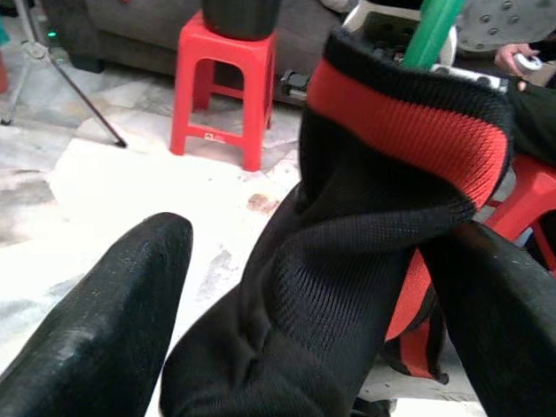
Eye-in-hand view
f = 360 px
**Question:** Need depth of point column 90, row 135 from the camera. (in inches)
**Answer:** Approximately 49.4 inches

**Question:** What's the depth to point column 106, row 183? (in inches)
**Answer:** Approximately 44.1 inches

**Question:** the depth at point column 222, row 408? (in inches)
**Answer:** Approximately 2.6 inches

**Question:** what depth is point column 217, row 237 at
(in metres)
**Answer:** Approximately 1.077 metres

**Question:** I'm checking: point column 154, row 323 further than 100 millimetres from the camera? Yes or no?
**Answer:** No

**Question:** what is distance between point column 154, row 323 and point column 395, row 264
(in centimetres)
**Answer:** Approximately 5.5 centimetres

